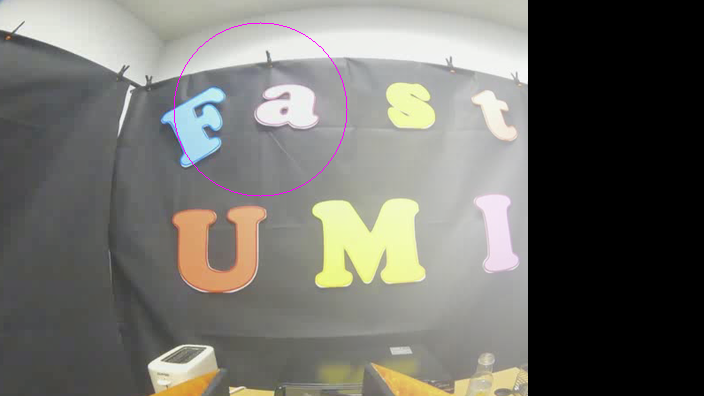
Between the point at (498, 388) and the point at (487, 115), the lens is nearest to the point at (498, 388).
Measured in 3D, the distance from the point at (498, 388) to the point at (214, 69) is 60.0in.
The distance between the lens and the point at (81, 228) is 27.9in.
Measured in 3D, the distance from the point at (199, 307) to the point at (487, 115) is 50.4in.
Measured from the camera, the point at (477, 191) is 28.7in away.
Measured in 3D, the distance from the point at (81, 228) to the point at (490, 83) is 64.2in.
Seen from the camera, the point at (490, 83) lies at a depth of 32.7in.
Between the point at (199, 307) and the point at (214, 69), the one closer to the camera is the point at (199, 307).
